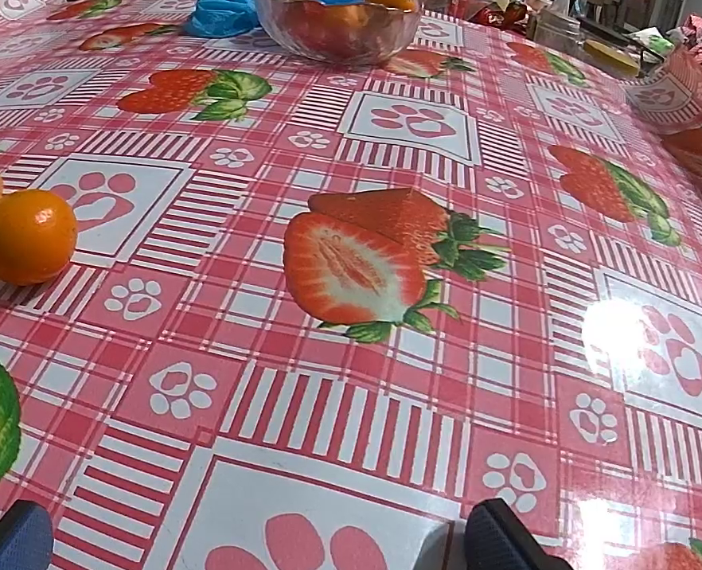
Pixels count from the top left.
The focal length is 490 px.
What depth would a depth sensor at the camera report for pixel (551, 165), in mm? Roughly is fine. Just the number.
262
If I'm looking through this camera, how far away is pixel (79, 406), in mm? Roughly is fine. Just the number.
118
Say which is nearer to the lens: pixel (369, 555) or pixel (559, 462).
pixel (369, 555)
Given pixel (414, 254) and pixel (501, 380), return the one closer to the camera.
pixel (501, 380)
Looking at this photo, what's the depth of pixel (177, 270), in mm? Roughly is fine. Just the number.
160
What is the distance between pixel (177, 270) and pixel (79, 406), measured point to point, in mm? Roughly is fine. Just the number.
59
